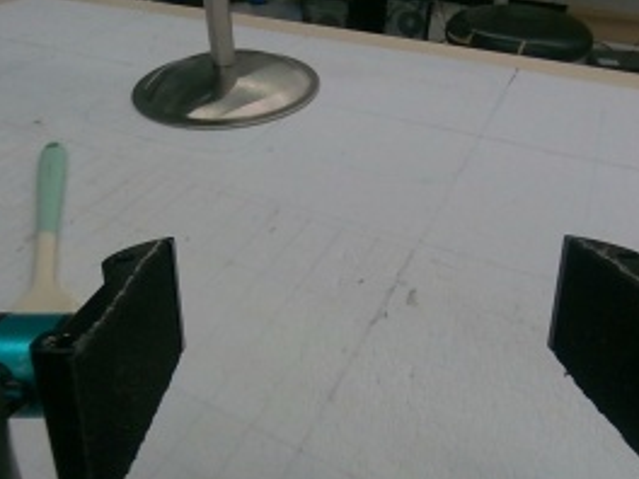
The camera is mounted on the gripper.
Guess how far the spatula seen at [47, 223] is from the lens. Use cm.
28.0 centimetres

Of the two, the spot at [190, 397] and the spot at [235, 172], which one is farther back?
The spot at [235, 172]

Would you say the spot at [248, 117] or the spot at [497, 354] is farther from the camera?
The spot at [248, 117]

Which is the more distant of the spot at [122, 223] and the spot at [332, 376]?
The spot at [122, 223]

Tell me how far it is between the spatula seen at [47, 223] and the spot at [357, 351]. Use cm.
18.4 centimetres

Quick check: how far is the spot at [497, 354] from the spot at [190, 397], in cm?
12.2 centimetres

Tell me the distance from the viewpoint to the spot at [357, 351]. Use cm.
21.2 centimetres

